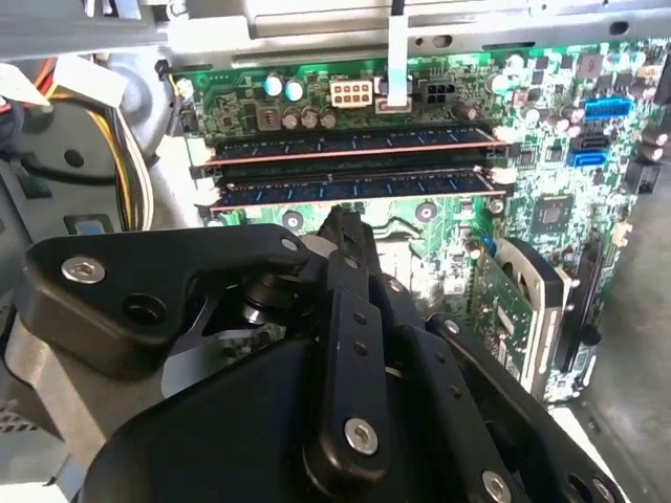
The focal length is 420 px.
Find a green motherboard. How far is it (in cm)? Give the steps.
Location: (569, 109)
Opposite edges: (211, 210), (639, 183)
Size in the image = sqrt((639 - 211)**2 + (210 - 183)**2) = 429 px
Real size ~ 22.2 cm
Distance from the camera = focal length * real size / size in the image = 420 * 22.2 / 429 = 21.7 cm
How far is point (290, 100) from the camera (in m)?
0.193
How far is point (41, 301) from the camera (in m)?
0.062
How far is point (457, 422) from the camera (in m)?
0.074
